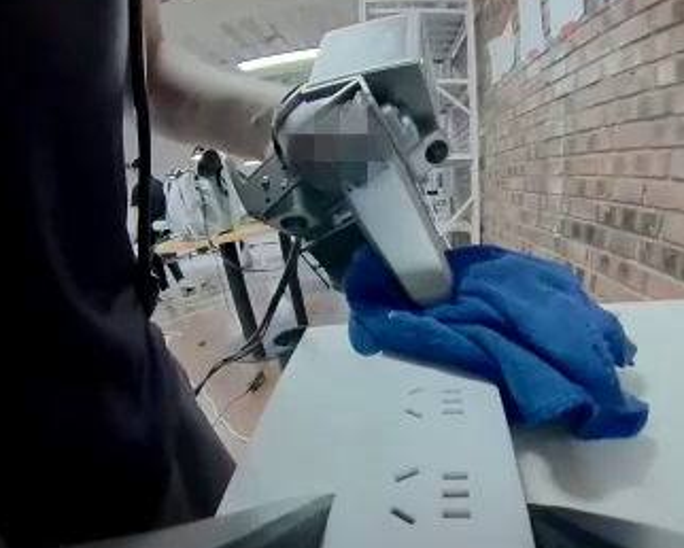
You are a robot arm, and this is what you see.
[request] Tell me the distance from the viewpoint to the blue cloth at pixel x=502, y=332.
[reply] Approximately 127 millimeters.
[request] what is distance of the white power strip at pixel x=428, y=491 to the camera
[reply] Approximately 78 millimeters.
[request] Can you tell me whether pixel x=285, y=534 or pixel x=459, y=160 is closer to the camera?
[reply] Pixel x=285, y=534.
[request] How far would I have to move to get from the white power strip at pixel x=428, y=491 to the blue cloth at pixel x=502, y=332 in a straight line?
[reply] Approximately 79 millimeters.
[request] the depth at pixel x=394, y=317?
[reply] Approximately 152 millimeters.
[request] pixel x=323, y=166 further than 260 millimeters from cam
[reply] No.
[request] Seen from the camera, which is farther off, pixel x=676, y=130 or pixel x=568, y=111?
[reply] Pixel x=568, y=111.
